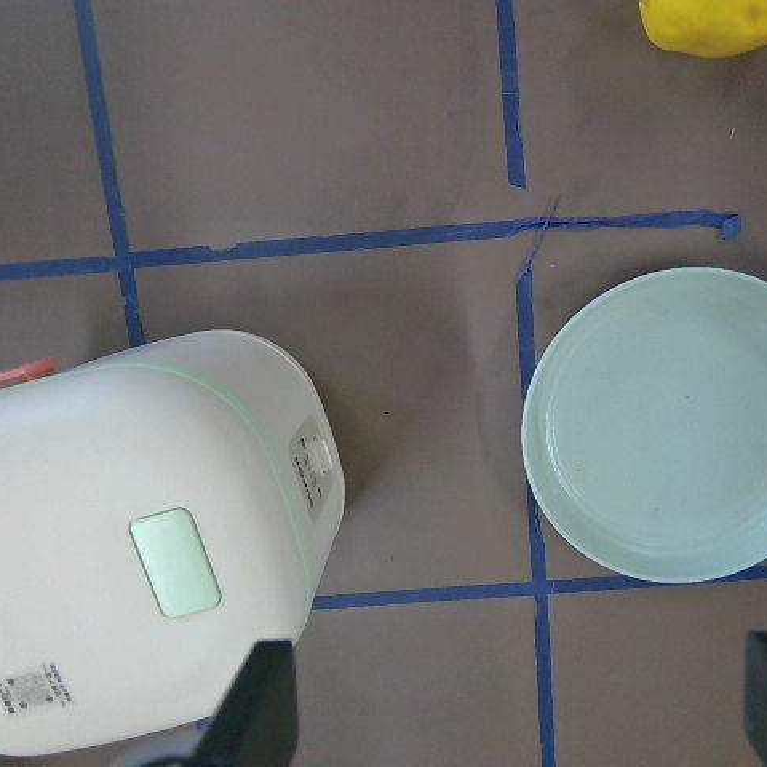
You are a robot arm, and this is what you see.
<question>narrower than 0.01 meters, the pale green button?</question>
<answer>no</answer>
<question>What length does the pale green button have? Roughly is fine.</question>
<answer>about 0.04 meters</answer>
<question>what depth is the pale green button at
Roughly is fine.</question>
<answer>about 0.30 meters</answer>
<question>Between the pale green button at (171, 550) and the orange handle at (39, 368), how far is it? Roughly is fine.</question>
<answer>about 0.11 meters</answer>
